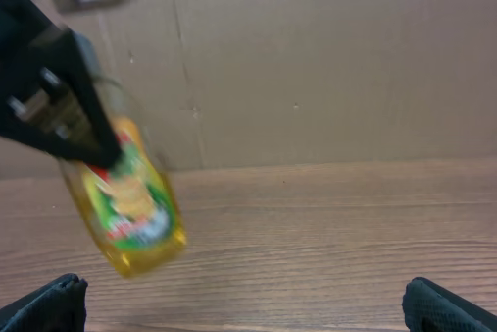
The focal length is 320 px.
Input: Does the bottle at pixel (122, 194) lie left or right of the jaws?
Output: left
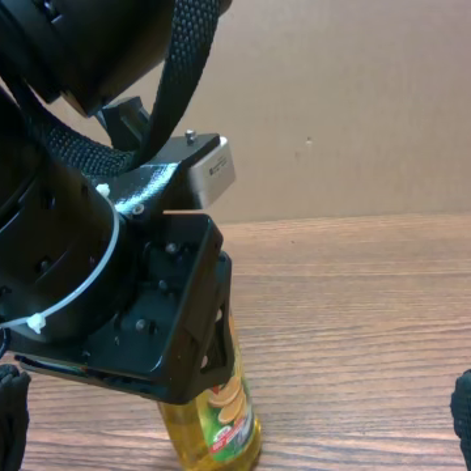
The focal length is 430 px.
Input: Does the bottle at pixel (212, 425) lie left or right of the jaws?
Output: left
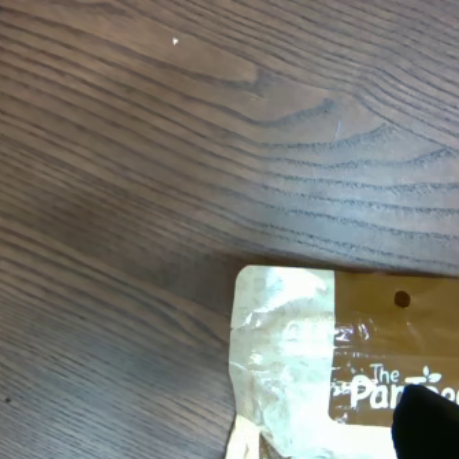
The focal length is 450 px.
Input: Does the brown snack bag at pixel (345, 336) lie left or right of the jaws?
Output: right
